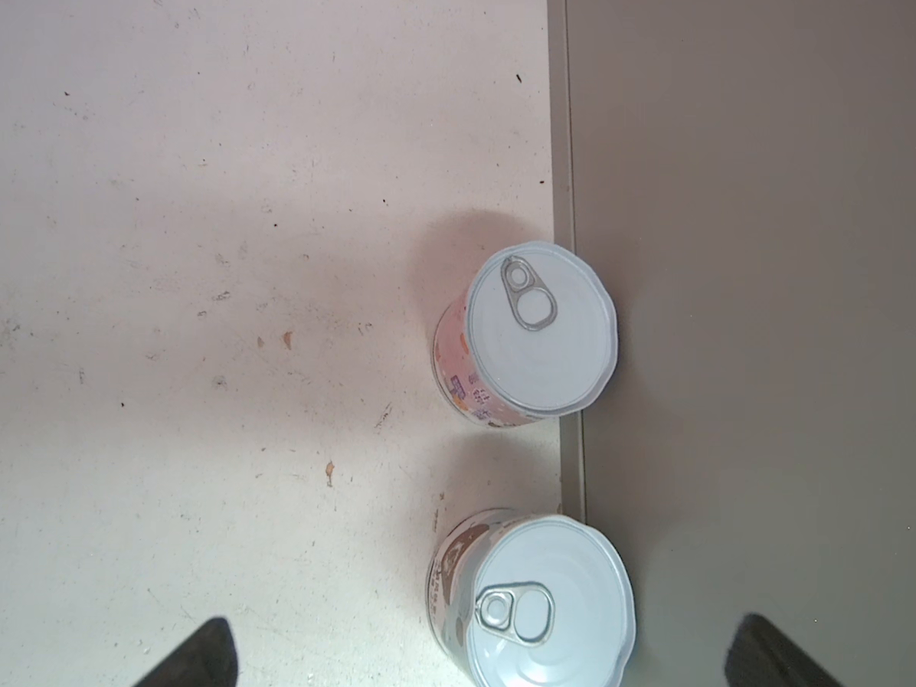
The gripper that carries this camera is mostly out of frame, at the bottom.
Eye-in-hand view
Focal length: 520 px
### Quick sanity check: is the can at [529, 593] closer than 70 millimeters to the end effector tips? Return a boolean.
False

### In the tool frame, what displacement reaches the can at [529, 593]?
21 millimeters to the right, 81 millimeters down and 81 millimeters forward

